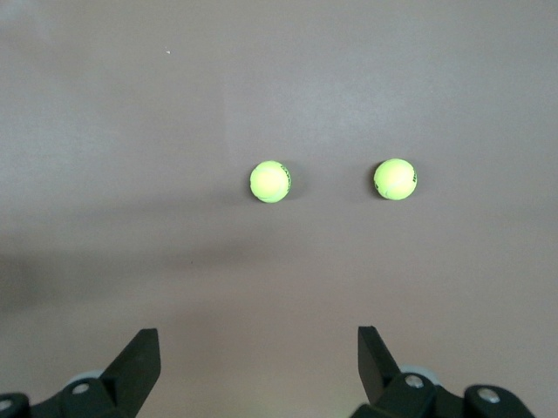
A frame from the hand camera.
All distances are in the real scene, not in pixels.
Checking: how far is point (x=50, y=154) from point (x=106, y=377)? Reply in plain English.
About 600 millimeters, straight-line.
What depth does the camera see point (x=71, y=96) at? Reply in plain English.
The camera is 563 millimeters from point (x=71, y=96).
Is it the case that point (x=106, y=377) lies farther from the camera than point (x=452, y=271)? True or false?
false
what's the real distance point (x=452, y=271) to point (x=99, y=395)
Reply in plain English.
Roughly 637 millimeters in a straight line.
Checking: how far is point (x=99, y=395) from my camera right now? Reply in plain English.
That's 100 millimeters.
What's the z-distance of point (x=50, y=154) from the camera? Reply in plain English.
Somewhere near 582 millimeters.
